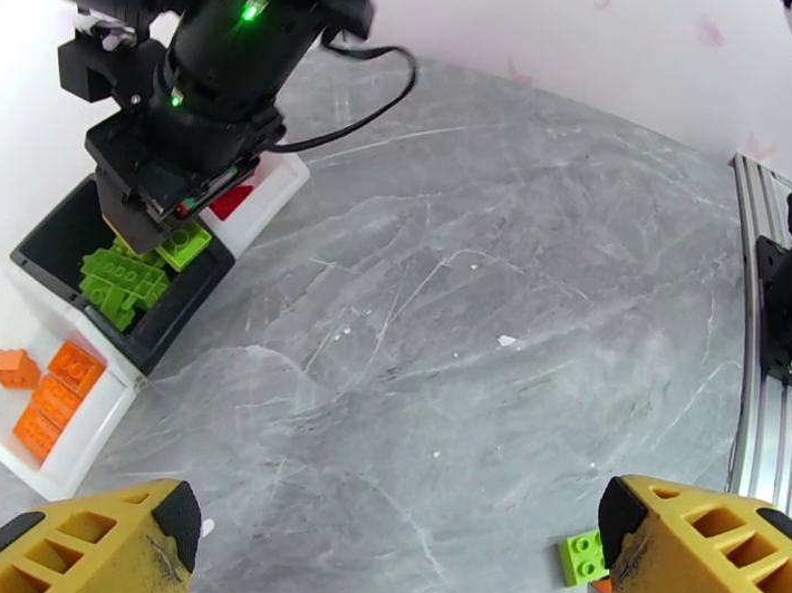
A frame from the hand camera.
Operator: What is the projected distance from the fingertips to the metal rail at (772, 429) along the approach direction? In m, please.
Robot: Roughly 0.128 m ahead of the tips.
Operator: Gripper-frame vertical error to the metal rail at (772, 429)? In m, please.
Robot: Shift 0.153 m down.
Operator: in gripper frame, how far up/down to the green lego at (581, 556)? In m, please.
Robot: The gripper should go 0.158 m down.
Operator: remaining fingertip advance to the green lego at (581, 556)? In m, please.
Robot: About 0.062 m.
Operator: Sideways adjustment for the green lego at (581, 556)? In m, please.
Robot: Something like 0.102 m to the right.
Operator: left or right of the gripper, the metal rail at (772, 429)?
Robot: Right!
